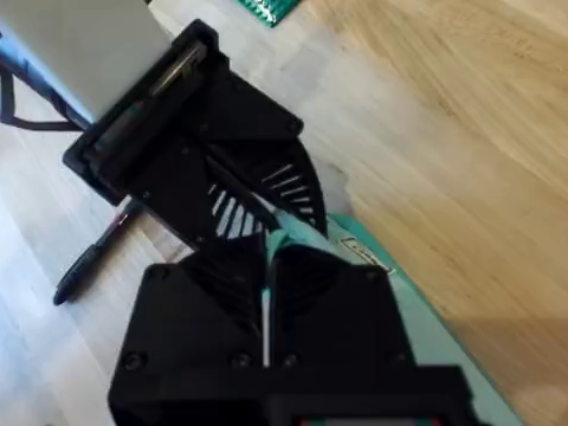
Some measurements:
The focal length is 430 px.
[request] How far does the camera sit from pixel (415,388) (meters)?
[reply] Approximately 0.098 m.
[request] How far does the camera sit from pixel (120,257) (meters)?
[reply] Approximately 0.352 m.
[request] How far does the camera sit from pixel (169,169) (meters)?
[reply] Approximately 0.212 m.
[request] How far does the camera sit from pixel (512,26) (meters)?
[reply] Approximately 0.321 m.
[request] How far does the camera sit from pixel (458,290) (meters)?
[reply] Approximately 0.282 m.
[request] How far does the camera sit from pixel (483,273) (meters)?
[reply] Approximately 0.281 m.
